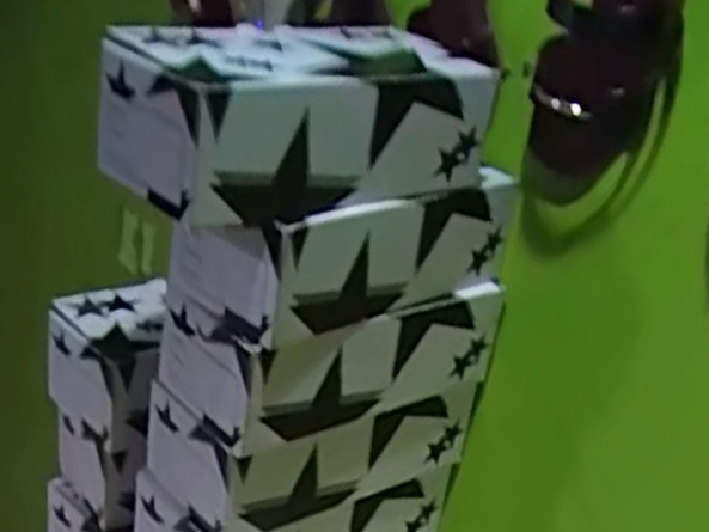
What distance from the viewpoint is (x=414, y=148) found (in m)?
0.69

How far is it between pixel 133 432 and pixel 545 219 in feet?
1.30

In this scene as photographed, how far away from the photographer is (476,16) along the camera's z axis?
81.0 cm

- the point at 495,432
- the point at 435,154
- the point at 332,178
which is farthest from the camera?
the point at 495,432

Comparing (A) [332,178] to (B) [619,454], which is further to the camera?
(B) [619,454]

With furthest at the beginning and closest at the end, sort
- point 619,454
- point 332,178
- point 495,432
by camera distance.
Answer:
point 495,432
point 619,454
point 332,178

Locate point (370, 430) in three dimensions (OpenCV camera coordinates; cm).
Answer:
(1.3, 13.6, 78.6)

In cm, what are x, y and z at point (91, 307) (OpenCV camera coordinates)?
(-25.4, 4.0, 90.9)

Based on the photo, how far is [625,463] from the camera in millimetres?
778

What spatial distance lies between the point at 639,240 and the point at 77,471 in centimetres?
57.9

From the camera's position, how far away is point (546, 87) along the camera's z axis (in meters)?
0.72

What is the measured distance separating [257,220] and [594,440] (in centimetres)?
36.6

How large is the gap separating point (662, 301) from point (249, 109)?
0.35 meters

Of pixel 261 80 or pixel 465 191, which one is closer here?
pixel 261 80

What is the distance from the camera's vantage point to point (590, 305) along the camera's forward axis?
78.1 centimetres

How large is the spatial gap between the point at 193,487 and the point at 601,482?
13.30 inches

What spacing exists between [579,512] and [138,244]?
759mm

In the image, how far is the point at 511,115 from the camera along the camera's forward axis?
817mm

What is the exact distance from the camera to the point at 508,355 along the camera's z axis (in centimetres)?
85.0

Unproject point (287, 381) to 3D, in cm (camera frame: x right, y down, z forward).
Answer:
(-4.8, 8.4, 68.3)

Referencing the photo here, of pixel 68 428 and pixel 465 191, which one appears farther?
pixel 68 428

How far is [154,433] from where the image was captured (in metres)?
0.78

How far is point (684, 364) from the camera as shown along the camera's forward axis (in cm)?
72.0
